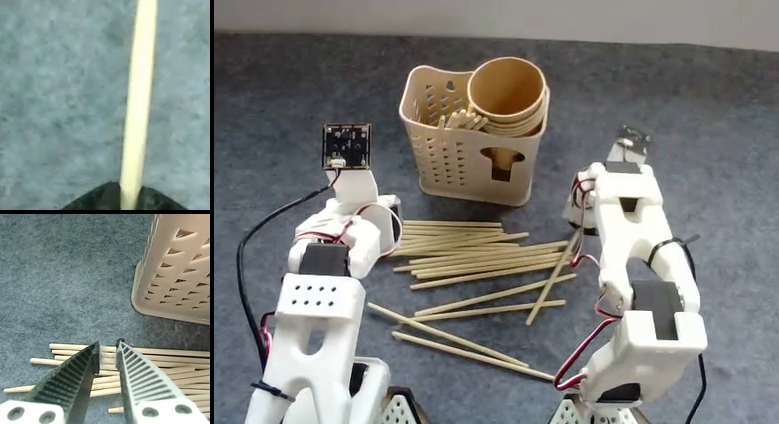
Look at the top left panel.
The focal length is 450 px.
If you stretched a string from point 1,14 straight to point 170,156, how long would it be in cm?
about 5.8cm
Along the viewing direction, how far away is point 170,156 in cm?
about 12.4cm
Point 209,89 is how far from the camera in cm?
about 11.7cm
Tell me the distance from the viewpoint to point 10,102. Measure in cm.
about 12.7cm
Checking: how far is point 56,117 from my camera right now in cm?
about 12.6cm
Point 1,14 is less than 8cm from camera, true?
no
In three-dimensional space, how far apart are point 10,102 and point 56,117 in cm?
about 1.3cm
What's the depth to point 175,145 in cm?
about 12.3cm
